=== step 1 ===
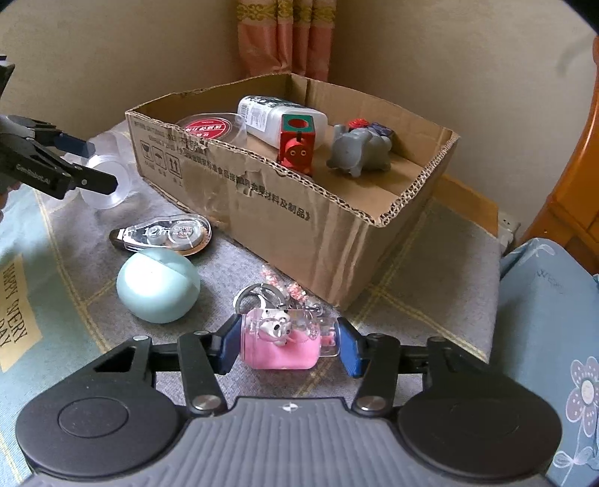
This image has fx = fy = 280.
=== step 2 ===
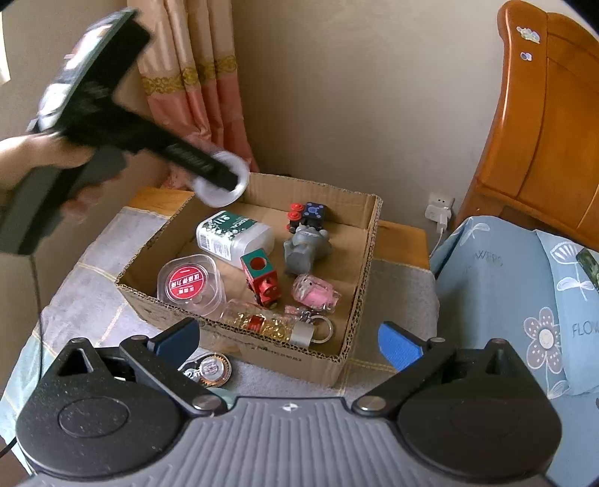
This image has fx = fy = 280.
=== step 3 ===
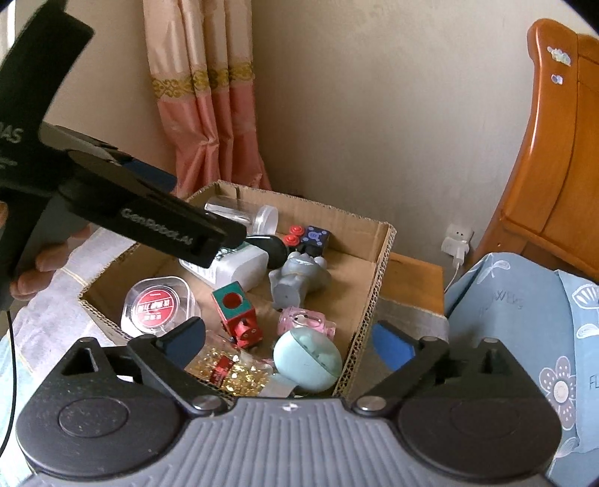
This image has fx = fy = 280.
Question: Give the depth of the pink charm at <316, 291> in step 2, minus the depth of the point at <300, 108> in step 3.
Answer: -48.1 cm

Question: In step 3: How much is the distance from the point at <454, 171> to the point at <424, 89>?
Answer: 24.7 cm

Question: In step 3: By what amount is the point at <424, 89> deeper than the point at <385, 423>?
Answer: 51.8 cm

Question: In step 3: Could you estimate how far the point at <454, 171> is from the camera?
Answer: 66.4 cm

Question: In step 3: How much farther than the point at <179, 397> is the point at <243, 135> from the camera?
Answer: 62.4 cm

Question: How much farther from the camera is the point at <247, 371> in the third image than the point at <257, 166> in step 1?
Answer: 6.4 cm

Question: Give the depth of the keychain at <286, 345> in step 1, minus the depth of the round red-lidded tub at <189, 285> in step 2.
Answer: -17.0 cm

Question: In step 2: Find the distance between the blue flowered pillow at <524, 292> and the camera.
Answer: 43.7 cm

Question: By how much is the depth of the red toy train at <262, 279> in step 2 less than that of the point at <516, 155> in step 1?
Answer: 25.5 cm

